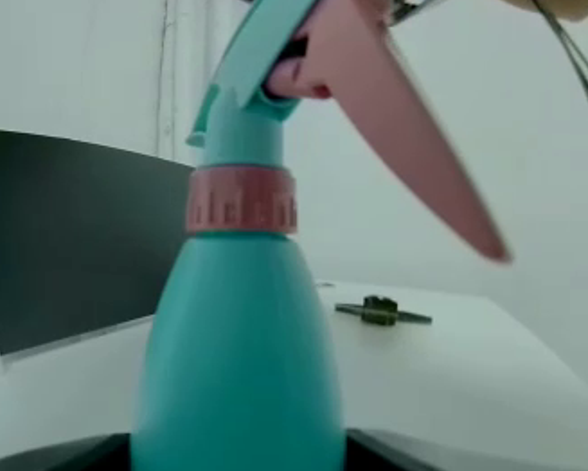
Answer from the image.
Tell me which of point (236,166) and point (338,117) sits nearer to the lens.
A. point (236,166) B. point (338,117)
Answer:
A.
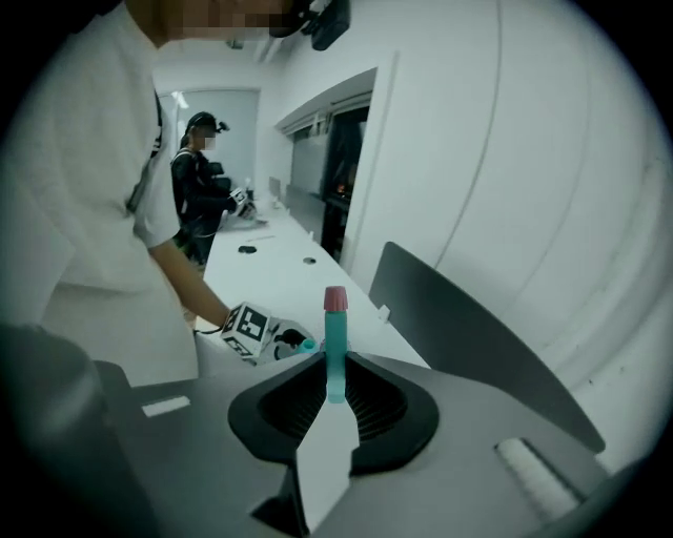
Tell me which of point (413,298) and point (317,137) sits nearer to the lens.
A. point (413,298) B. point (317,137)
Answer:
A.
